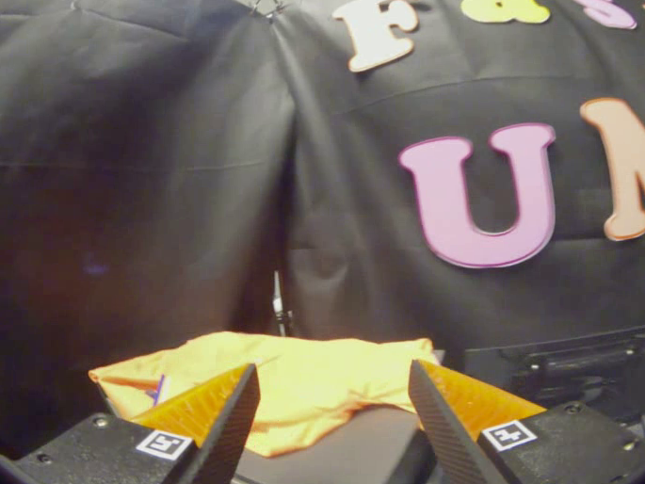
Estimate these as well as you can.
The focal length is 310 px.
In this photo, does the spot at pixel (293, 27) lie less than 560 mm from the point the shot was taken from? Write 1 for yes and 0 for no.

0

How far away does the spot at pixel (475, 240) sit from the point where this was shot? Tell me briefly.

About 536 mm.

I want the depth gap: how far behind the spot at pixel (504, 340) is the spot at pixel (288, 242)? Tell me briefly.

I'd say 197 mm.

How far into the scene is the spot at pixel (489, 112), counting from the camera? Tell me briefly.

Around 475 mm.

